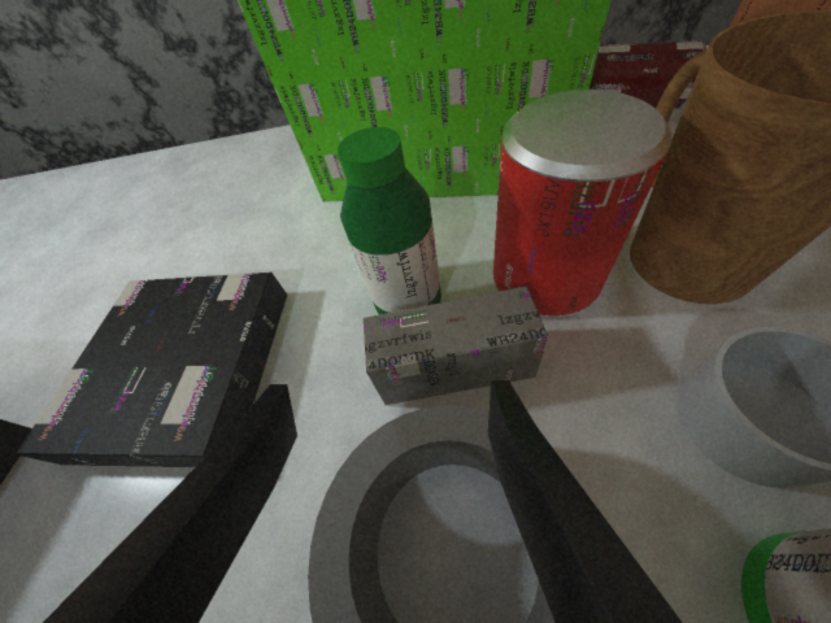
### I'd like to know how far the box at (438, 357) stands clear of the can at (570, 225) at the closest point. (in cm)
1.4 cm

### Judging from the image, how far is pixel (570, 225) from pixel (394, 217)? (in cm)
8.5 cm

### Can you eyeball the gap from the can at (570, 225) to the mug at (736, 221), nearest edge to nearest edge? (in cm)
1.6 cm

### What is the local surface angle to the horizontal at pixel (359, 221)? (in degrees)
63 degrees

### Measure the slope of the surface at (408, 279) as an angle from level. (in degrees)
90 degrees

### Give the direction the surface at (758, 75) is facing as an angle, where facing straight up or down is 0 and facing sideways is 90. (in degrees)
86 degrees

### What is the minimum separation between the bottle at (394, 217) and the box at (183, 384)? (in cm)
7.0 cm

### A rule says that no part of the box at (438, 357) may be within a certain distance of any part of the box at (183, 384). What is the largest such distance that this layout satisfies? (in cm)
8.1 cm

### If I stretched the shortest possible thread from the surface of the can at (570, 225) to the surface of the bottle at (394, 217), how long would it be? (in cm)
3.8 cm

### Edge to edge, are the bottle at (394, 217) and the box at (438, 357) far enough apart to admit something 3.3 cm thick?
no

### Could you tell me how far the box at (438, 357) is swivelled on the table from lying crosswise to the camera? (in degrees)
8 degrees

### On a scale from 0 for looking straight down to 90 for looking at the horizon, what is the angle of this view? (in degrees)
36 degrees

